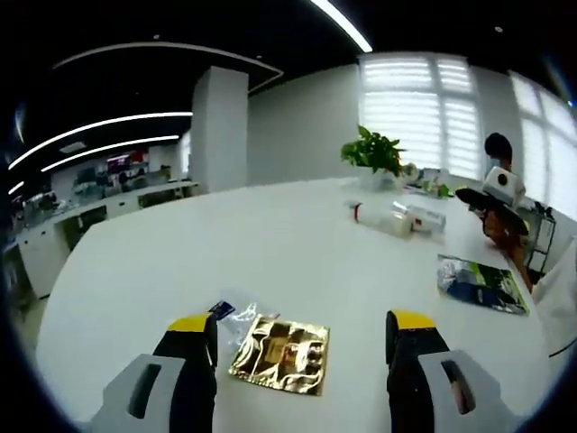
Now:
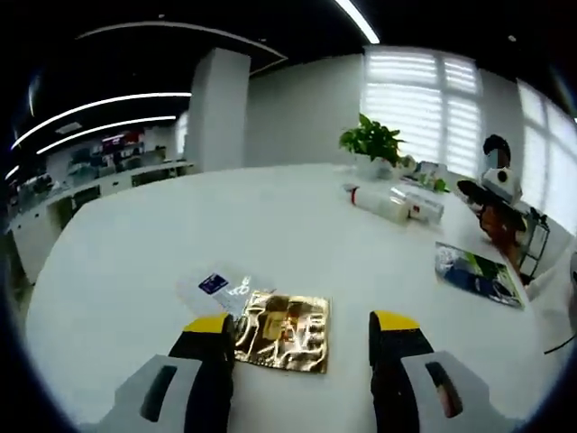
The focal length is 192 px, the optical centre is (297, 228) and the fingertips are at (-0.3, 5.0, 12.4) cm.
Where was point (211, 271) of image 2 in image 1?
[219, 299]
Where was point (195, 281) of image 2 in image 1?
[202, 308]
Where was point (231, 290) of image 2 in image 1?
[238, 316]
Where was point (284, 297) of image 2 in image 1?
[286, 323]
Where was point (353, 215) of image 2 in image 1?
[356, 232]
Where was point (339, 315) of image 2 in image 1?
[335, 343]
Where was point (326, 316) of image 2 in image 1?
[325, 343]
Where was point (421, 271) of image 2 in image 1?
[423, 287]
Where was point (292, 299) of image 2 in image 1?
[294, 326]
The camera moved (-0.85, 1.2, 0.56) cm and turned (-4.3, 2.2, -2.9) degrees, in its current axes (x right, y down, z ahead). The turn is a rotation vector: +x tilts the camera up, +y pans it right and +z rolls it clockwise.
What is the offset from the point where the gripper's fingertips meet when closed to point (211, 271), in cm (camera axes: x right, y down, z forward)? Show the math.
In image 1: (219, 299)
Lens distortion: too large to triangulate
Depth by eye ≈ 16.8 cm
Right of the camera ≈ -8.3 cm
Down from the camera ≈ 4.2 cm
Offset = (right, down, depth) - fingertips = (-8.3, 4.2, 16.8) - (-0.3, 5.0, 12.4) = (-8.0, -0.8, 4.4) cm
Between the fingers? no
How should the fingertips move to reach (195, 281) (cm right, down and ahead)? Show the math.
In image 1: (202, 308)
Lens distortion: too large to triangulate
Depth by eye ≈ 15.2 cm
Right of the camera ≈ -9.4 cm
Down from the camera ≈ 4.9 cm
Offset = (right, down, depth) - fingertips = (-9.4, 4.9, 15.2) - (-0.3, 5.0, 12.4) = (-9.1, -0.1, 2.8) cm
Between the fingers? no
